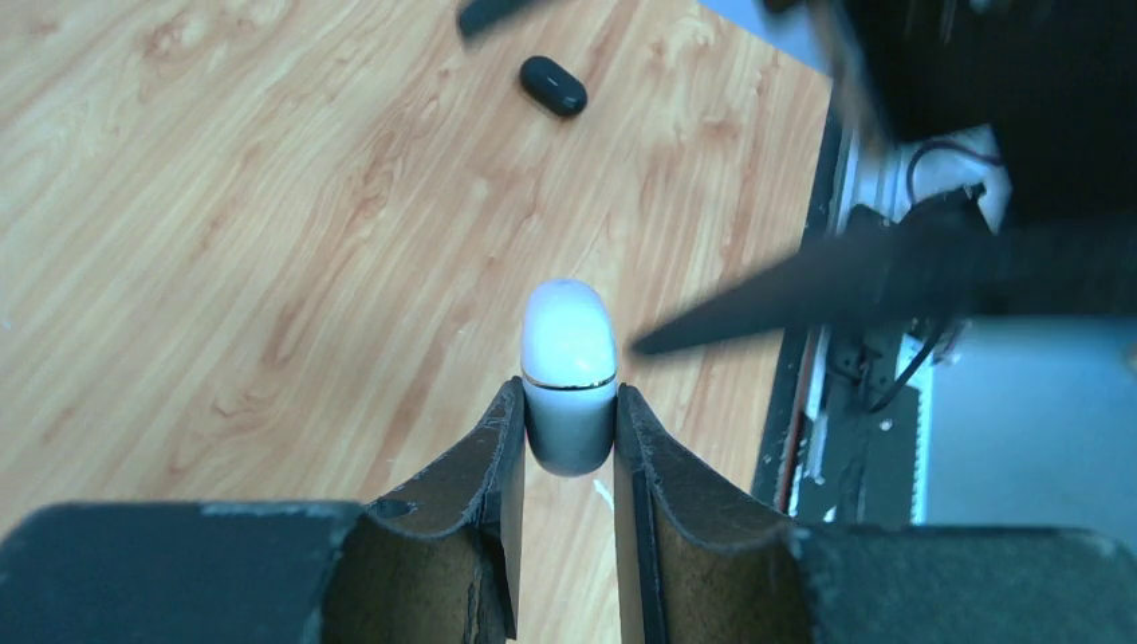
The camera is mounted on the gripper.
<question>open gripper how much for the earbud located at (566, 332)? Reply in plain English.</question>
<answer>Around 2 cm across.</answer>
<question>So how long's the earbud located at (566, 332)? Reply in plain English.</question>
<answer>Probably 5 cm.</answer>
